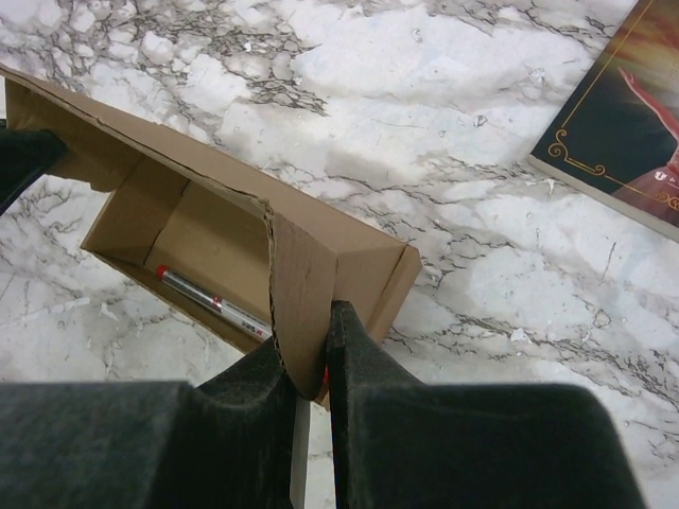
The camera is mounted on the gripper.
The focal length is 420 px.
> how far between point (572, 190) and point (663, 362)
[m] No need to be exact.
0.10 metres
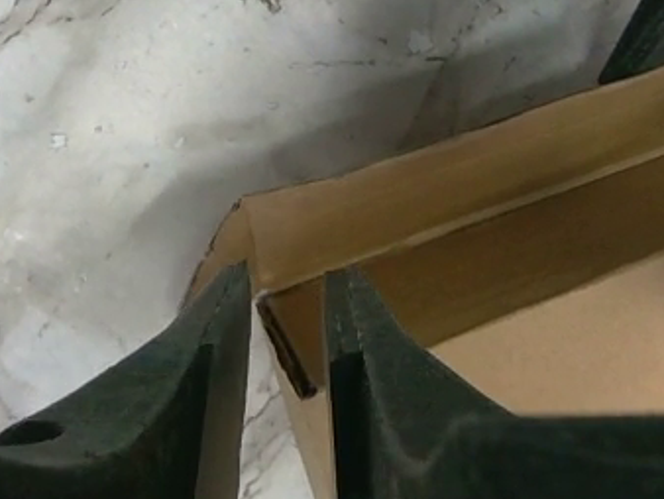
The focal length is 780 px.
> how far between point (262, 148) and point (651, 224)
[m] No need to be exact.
0.10 metres
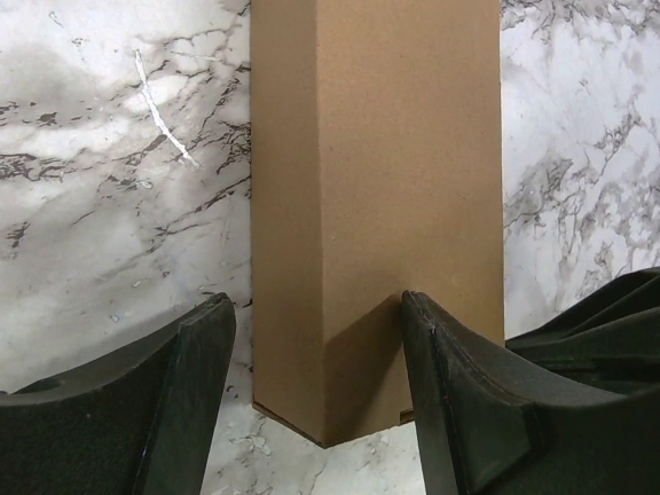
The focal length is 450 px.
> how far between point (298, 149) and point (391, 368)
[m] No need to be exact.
0.08 metres
